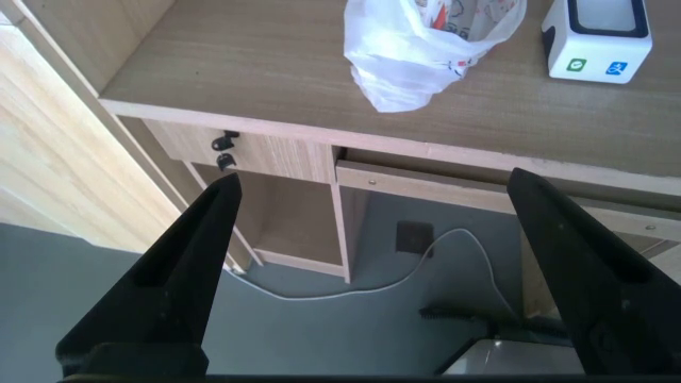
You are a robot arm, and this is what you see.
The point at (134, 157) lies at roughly 56.6 cm from the camera.
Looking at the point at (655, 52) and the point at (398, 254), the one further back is the point at (398, 254).
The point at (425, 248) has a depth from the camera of 107.5 cm.
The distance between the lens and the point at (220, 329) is 100.5 cm.
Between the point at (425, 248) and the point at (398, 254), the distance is 8.6 cm.
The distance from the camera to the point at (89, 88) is 46.1 cm.
